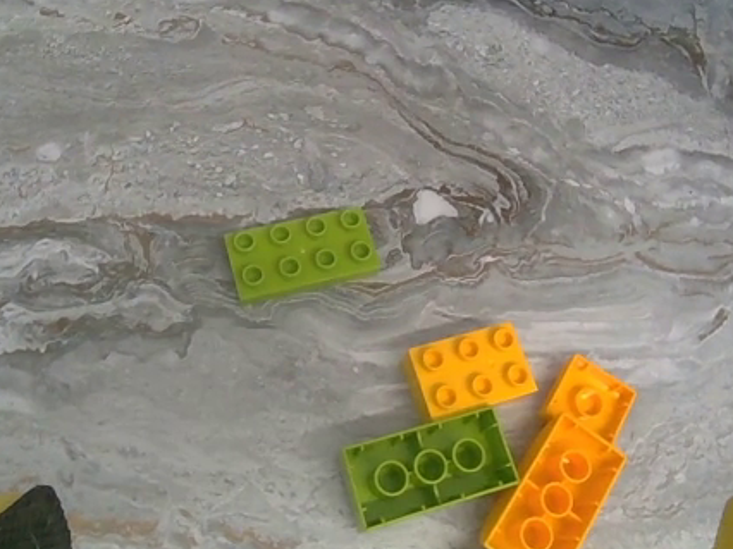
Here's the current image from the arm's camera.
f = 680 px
<question>If the orange six-stud brick located at (470, 369) rolls and bumps the green eight-stud brick located at (307, 253), does the green eight-stud brick located at (307, 253) get pushed right or left as the camera sees it?</question>
<answer>left</answer>
<question>Counting objects from the left edge of the photo, would the orange six-stud brick located at (470, 369) be counted before the green eight-stud brick located at (307, 253)?</question>
<answer>no</answer>
<question>If the image is read out row by row starting from the top, is the orange six-stud brick located at (470, 369) reached after the upturned orange brick located at (556, 479)?</question>
<answer>no</answer>
<question>From the camera's view, which side of the upturned green brick located at (431, 465) should you push, right or left, to slide it toward the upturned orange brick located at (556, 479)?</question>
<answer>left</answer>
